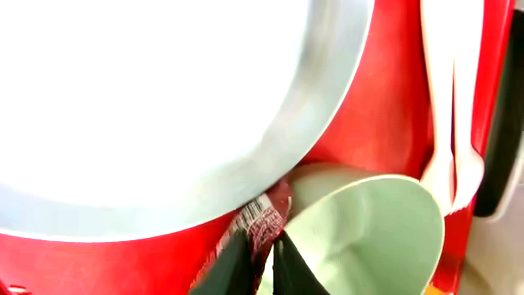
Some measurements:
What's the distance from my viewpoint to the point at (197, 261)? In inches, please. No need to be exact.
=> 6 inches.
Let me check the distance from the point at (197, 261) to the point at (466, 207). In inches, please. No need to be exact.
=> 8 inches.
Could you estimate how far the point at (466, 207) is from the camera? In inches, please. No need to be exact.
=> 8 inches.
